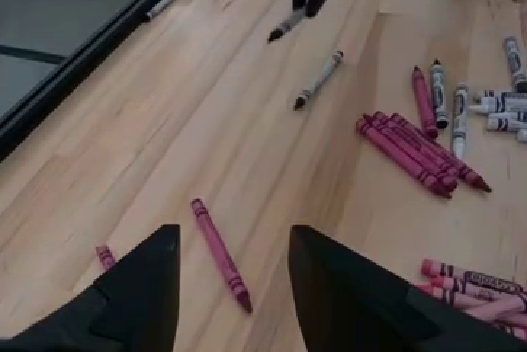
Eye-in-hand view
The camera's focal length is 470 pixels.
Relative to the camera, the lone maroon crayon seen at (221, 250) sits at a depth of 30 cm.
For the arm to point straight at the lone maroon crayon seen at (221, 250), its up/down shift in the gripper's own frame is 10 cm down.
